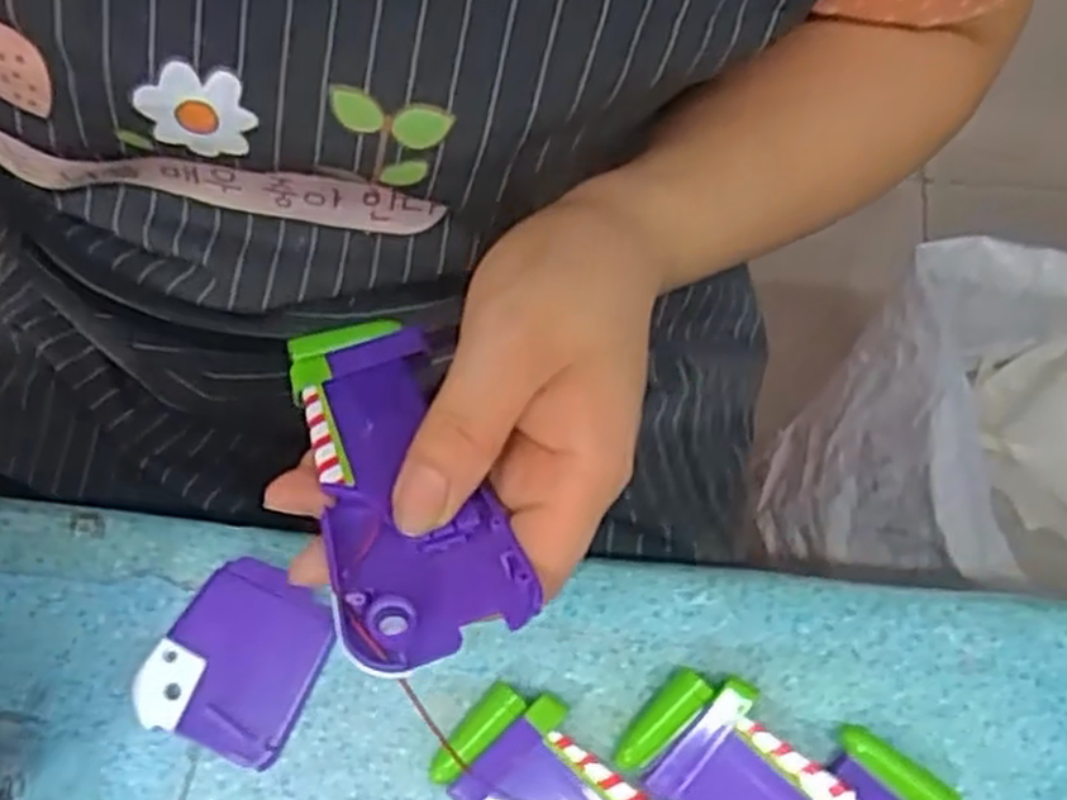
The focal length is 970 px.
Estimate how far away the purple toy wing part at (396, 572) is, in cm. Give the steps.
Endpoints: (320, 331), (454, 653)
Actual size ≈ 10.0 cm
Apparent size = sqrt((454 - 320)^2 + (653 - 331)^2) = 349 px
Depth = focal length * actual size / apparent size = 970 * 10.0 / 349 = 27.8 cm
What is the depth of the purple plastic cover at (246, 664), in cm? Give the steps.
Endpoints: (280, 568), (195, 743)
Actual size ≈ 6.4 cm
Apparent size = sqrt((280 - 195)^2 + (743 - 568)^2) = 195 px
Depth = focal length * actual size / apparent size = 970 * 6.4 / 195 = 31.8 cm
